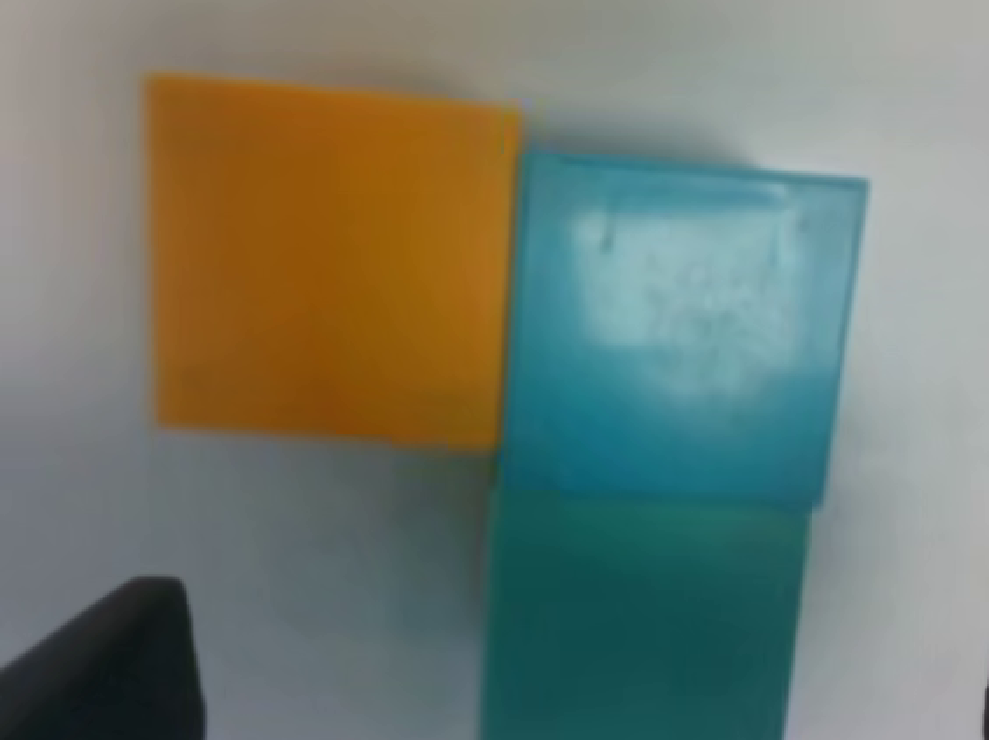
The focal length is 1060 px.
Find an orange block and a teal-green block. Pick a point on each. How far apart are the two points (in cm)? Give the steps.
Orange block: at (333, 263), depth ~ 11.8 cm
Teal-green block: at (638, 628), depth ~ 13.2 cm
Difference in the image plane ~ 5.6 cm
Depth difference = 13.2 - 11.8 = 1.4 cm
Straight-line distance = sqrt(difference in the image plane**2 + depth difference**2) = sqrt(5.6**2 + 1.4**2) = 5.8 cm
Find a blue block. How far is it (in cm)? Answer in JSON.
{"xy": [683, 333], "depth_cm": 12.3}
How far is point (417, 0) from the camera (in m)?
0.17
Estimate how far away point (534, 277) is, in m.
0.12
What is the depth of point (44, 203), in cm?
17.0
